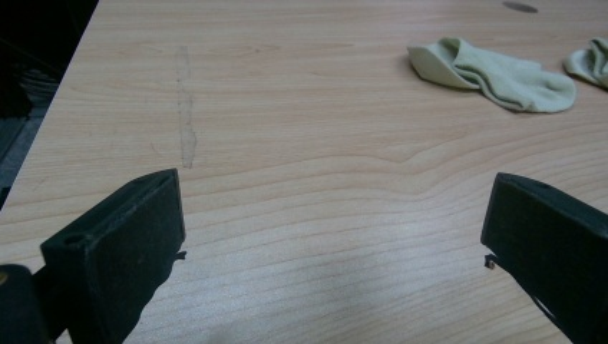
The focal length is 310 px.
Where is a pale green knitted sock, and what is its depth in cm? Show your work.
Pixel: (531, 89)
Opposite edges: (407, 49), (573, 101)
Size in pixels = √((573 − 407)² + (101 − 49)²) = 174 px
Physical size ≈ 14.0 cm
Distance = focal length × physical size ÷ size in pixels = 310 × 14.0 ÷ 174 = 24.9 cm
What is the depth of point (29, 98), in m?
1.146
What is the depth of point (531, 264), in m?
0.075
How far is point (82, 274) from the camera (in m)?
0.054
